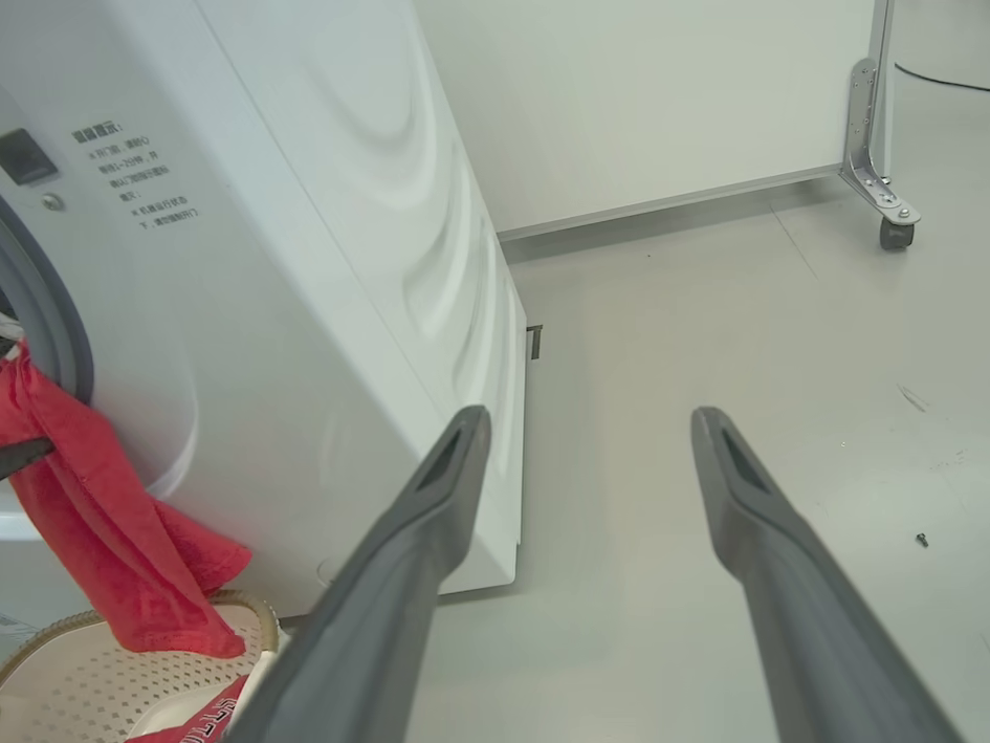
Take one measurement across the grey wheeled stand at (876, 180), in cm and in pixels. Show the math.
Actual size ≈ 25.5 cm
Opposite edges: (851, 78), (893, 249)
Size in pixels = √((893 − 851)² + (249 − 78)²) = 176 px
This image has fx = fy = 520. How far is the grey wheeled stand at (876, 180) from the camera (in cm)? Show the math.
Distance from the camera = focal length × actual size / size in pixels = 520 × 25.5 / 176 = 75.3 cm
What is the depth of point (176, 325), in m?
0.249
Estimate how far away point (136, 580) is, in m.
0.344
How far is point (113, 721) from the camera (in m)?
0.450
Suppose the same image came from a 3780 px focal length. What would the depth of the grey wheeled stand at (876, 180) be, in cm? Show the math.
Distance from the camera = focal length × actual size / size in pixels = 3780 × 25.5 / 176 = 547.7 cm
